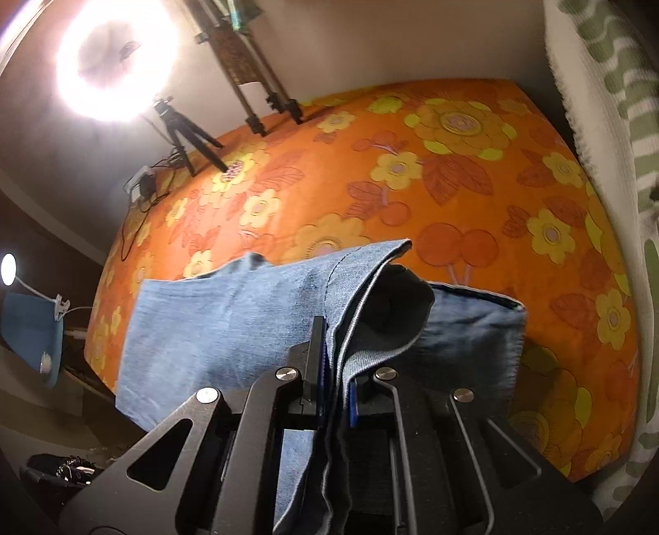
Can you tell me which is farther away, point (444,408) or point (391,145)?
A. point (391,145)
B. point (444,408)
Answer: A
Compute the depth of point (279,251) in camera coordinates.
A. 294 millimetres
B. 467 millimetres
Answer: A
Give me the range from the camera to point (341,122).
A. 255 millimetres
B. 564 millimetres
C. 839 millimetres
D. 379 millimetres
Answer: D
Camera-to-point (283,252) range?
A. 489 millimetres
B. 292 millimetres
C. 174 millimetres
Answer: B
